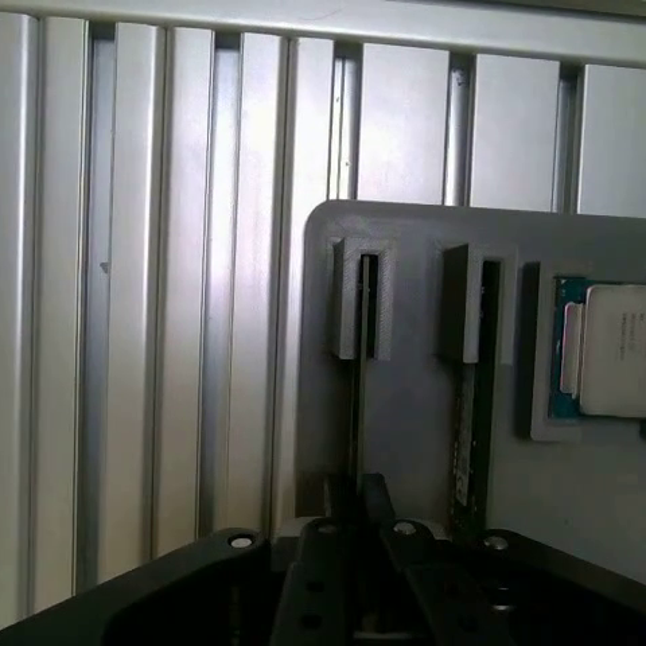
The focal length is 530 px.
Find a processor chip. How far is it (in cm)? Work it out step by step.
Position in the image: (627, 360)
Edges: (626, 418), (632, 284)
Span in the image = √((632 − 626)² + (418 − 284)²) = 134 px
Actual span ≈ 4.3 cm
Distance from the camera = focal length × actual span / span in the image = 530 × 4.3 / 134 = 17.0 cm
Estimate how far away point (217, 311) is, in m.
0.178
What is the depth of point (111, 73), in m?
0.174
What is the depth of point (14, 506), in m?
0.172
